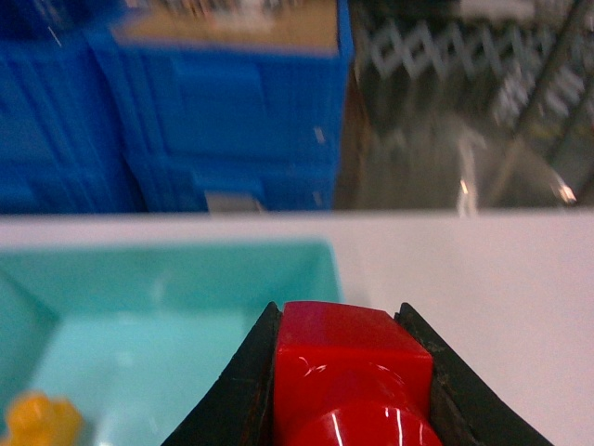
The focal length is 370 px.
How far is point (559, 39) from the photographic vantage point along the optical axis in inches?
42.63

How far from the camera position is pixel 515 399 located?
0.350m

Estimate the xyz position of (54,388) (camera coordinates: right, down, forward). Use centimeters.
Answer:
(-21.9, 13.8, 33.2)

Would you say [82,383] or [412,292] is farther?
[412,292]

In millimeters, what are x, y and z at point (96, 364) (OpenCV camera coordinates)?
(-192, 123, 350)

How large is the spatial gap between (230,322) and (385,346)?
329mm

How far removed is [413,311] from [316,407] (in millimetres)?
39

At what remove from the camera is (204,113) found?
0.489 m

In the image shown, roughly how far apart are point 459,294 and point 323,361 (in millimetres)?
414

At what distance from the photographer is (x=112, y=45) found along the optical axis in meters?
0.436

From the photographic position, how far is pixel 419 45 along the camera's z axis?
1.298m

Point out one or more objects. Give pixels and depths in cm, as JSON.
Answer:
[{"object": "red block", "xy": [348, 372], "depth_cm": 7.1}]

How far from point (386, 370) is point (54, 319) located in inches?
16.05

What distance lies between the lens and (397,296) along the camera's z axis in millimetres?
430

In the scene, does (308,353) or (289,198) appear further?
(289,198)

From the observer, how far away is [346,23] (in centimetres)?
54.4

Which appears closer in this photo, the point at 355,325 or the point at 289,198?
the point at 355,325

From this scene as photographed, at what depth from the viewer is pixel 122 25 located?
49.3cm
